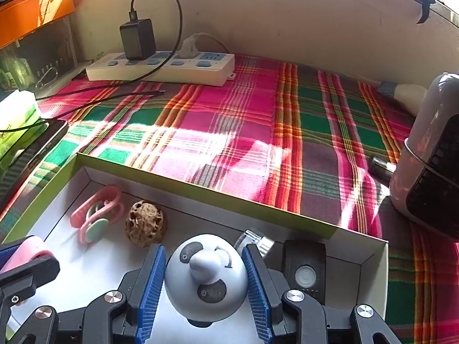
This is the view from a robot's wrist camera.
If a robot asked for the leftmost of the round button located at (305, 273) and the brown wrinkled walnut located at (146, 223) picked the round button located at (305, 273), did it make a mistake?
Answer:
Yes
If the round button located at (305, 273) were moved slightly leftward in the frame, would it get farther from the brown wrinkled walnut located at (146, 223) in the image?
Answer:
No
